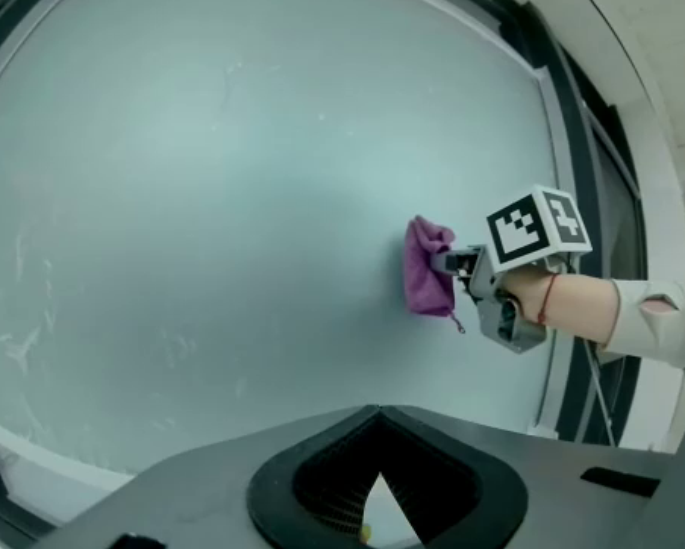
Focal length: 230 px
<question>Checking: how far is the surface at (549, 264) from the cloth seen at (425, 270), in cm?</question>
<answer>16 cm</answer>
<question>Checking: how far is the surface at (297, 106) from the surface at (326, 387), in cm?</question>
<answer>41 cm</answer>
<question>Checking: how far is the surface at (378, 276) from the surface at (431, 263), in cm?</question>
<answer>8 cm</answer>
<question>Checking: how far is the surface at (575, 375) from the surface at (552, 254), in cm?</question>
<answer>51 cm</answer>
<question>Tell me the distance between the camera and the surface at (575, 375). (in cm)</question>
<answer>36 cm</answer>
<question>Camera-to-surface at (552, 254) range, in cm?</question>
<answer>14 cm</answer>
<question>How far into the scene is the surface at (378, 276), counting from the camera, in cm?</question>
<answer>32 cm</answer>
